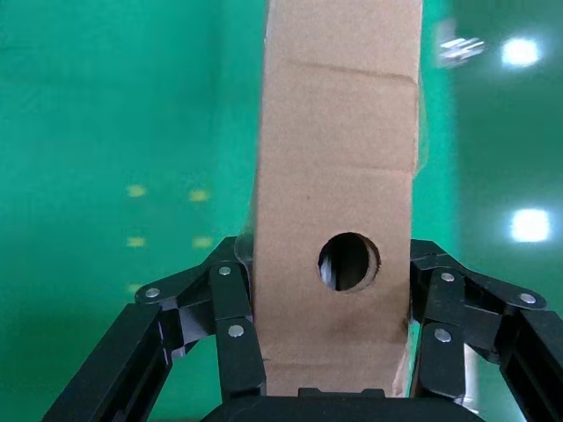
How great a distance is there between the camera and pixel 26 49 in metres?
0.483

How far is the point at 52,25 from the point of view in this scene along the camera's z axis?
0.491m

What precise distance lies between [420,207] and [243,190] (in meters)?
0.252

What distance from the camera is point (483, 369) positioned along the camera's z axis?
517 millimetres

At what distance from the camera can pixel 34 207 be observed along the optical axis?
1.515ft

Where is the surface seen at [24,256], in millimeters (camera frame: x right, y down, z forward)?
(-297, 53, 454)

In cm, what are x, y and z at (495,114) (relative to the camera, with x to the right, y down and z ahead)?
(33.4, -15.0, 58.1)

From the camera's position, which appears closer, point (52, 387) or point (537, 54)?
point (52, 387)

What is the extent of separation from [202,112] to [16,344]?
345 mm

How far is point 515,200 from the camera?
1.843ft

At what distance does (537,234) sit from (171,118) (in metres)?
0.553

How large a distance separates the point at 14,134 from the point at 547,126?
0.751 m

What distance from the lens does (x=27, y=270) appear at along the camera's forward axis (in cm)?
45.2

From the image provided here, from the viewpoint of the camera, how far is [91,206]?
0.472 metres

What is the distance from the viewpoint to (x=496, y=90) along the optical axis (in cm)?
58.7

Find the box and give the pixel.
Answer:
(333, 157)
